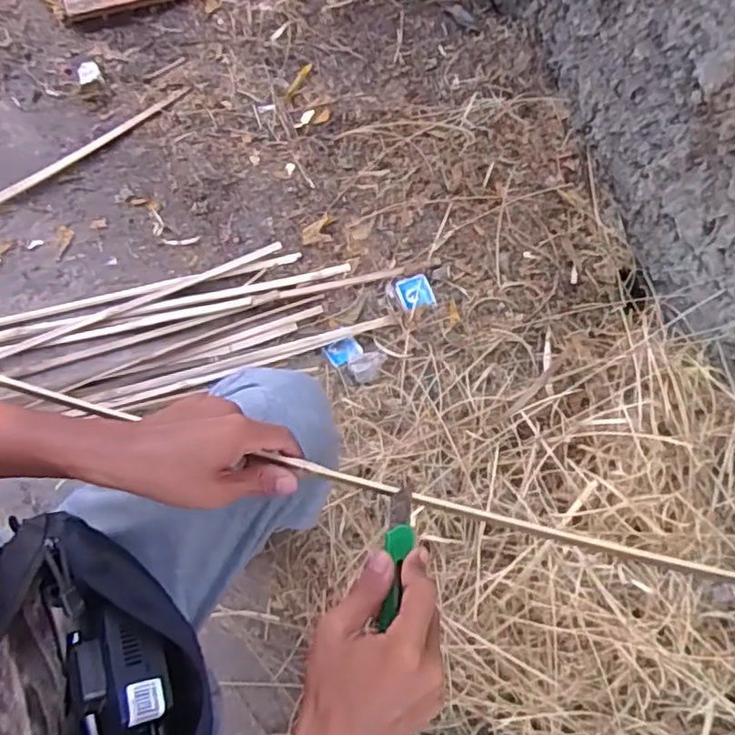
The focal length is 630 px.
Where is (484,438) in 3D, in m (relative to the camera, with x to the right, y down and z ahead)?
(0.184, 0.113, 0.998)

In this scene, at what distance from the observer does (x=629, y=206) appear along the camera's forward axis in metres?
1.162

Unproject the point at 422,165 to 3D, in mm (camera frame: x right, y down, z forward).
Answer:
(104, -382, 1194)

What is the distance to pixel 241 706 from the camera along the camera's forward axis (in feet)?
2.886

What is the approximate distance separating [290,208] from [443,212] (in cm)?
28.5

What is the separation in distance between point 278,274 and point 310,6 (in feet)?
1.944

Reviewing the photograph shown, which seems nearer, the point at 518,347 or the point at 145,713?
the point at 145,713

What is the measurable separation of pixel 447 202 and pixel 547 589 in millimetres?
691

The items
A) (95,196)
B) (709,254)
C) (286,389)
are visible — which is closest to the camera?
(286,389)

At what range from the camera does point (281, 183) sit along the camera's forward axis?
1202 millimetres

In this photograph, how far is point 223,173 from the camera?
1.208 m

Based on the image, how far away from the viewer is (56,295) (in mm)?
1095

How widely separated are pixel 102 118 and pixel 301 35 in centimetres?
43.2

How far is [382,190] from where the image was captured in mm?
1189

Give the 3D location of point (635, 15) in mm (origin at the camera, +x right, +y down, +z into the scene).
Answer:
(429, -563, 1014)

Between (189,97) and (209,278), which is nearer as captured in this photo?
(209,278)

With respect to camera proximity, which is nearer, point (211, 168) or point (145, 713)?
point (145, 713)

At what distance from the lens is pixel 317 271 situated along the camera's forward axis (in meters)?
1.151

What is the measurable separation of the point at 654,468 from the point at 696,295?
34.9 centimetres

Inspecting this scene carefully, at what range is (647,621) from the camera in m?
0.854

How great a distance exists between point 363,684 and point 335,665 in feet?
0.069

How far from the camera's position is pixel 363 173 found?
1.202 m

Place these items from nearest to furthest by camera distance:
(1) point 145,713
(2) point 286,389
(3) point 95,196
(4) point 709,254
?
(1) point 145,713
(2) point 286,389
(4) point 709,254
(3) point 95,196
